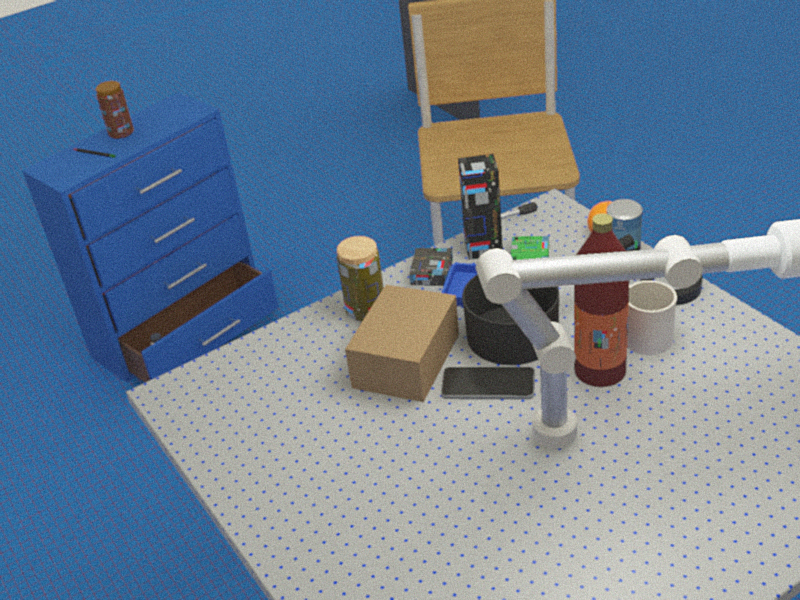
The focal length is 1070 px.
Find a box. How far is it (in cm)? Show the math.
Location: (430, 266)
Opposite edges: (411, 267), (450, 267)
Size in pixels = 450 - 411 = 39 px
Actual size ~ 7.6 cm
Distance = focal length * actual size / size in pixels = 1070 * 7.6 / 39 = 208.5 cm
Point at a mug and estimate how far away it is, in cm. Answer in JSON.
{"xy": [651, 325], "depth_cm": 181.0}
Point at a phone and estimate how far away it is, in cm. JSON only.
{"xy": [488, 383], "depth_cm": 182.4}
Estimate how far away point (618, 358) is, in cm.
177.0
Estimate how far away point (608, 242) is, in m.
1.650
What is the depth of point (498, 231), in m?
2.090
